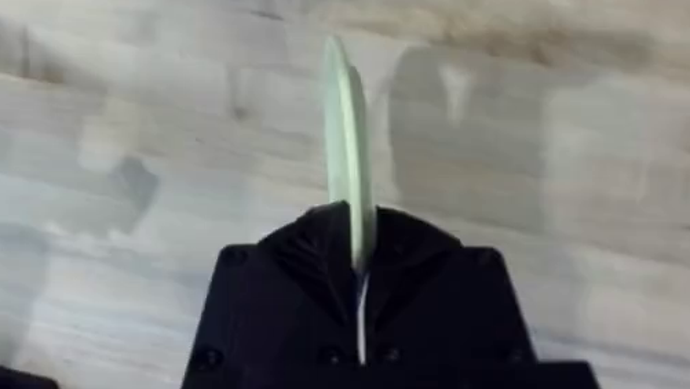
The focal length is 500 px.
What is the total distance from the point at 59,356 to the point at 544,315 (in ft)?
1.518

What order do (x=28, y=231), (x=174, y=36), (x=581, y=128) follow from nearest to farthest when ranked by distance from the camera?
(x=581, y=128) < (x=174, y=36) < (x=28, y=231)

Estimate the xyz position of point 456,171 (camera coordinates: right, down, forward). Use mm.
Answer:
(94, -19, 422)

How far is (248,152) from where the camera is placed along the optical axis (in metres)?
0.441

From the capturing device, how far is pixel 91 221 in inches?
18.65

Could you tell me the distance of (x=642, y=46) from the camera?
38.4 cm

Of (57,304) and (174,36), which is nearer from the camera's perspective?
(174,36)

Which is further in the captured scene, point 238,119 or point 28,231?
point 28,231

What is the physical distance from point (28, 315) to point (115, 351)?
0.093 metres

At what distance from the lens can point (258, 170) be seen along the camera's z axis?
44.3cm

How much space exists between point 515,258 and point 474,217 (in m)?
0.050

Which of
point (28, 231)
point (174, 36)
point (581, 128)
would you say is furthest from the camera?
point (28, 231)

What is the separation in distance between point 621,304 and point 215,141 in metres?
0.375

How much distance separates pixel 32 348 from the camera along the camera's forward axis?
51.0 centimetres

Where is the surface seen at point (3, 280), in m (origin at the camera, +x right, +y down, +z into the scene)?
(-0.332, 0.084, 0.499)

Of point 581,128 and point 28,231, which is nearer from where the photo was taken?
point 581,128

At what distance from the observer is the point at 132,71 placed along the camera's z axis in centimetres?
44.0

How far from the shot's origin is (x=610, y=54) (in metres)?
0.388

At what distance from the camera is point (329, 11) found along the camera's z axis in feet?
1.342

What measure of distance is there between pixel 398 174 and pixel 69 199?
1.000ft

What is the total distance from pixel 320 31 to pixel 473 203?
0.193m

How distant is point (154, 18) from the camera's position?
42.8 cm

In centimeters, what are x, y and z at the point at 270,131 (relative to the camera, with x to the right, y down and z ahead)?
(-6.4, -5.4, 43.5)
